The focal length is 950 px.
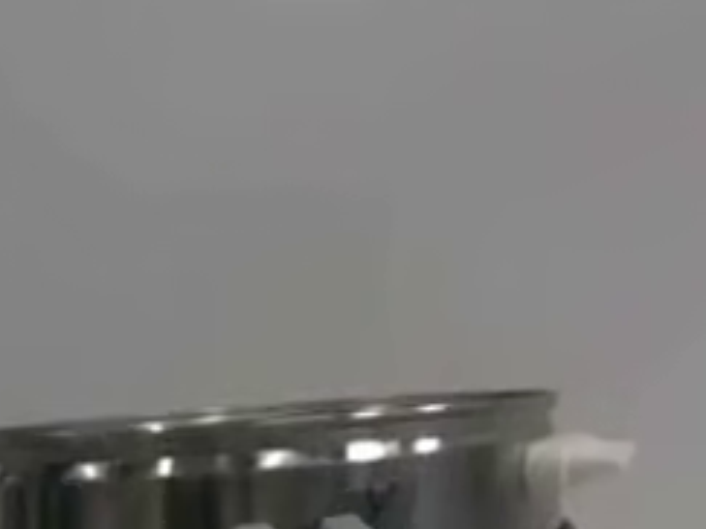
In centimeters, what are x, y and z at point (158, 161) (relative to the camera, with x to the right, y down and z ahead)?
(-17.0, -9.3, 92.1)

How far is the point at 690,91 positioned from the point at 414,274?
279mm

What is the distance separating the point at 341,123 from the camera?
0.857 metres

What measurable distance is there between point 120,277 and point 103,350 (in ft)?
0.221

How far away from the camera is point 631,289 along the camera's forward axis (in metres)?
0.752

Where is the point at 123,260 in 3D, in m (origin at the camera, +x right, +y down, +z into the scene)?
(-0.201, -0.003, 0.926)

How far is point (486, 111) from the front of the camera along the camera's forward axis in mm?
809

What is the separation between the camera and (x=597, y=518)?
0.748 meters

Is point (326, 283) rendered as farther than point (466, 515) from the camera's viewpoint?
Yes

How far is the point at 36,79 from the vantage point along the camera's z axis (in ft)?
3.193

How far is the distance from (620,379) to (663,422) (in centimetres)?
5.0

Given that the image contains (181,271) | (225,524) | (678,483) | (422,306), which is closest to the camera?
(225,524)

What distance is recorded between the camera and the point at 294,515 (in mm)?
367

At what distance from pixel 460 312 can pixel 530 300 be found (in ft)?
0.199

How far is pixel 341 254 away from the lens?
33.42 inches

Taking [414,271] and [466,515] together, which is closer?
[466,515]

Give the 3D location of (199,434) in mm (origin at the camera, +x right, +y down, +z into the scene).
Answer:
(-55, 64, 377)

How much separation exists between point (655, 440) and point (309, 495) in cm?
45.2

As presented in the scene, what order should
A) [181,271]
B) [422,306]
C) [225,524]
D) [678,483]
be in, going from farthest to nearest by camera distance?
1. [181,271]
2. [422,306]
3. [678,483]
4. [225,524]

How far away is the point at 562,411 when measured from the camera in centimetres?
76.6

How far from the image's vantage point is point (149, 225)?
3.016 feet

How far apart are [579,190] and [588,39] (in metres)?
0.128

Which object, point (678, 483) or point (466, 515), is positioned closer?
point (466, 515)
